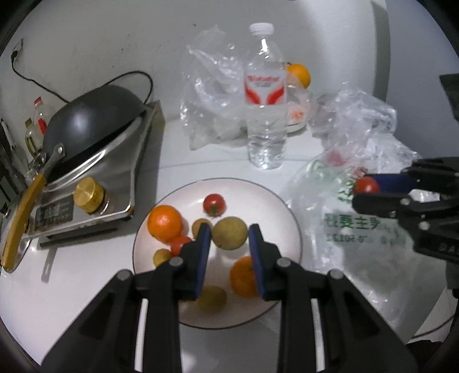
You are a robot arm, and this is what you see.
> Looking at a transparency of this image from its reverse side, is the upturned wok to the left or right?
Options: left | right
right
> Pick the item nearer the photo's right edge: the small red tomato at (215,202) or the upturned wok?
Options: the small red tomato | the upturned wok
the small red tomato
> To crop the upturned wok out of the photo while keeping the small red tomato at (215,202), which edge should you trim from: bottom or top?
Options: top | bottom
top
